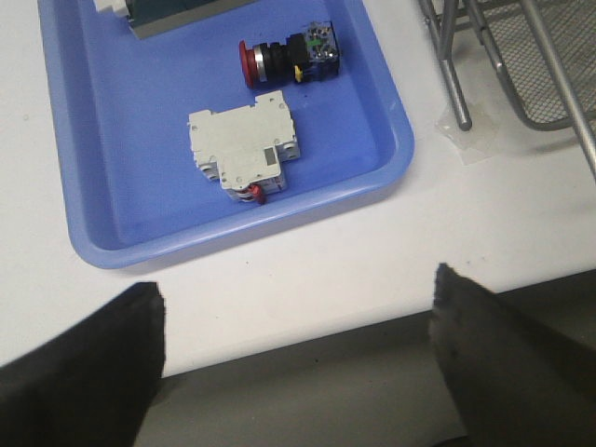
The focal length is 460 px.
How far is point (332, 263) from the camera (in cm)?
34.0
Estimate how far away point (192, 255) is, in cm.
35.0
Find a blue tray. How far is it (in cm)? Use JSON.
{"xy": [125, 93], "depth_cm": 39.5}
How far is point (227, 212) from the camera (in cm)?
35.4
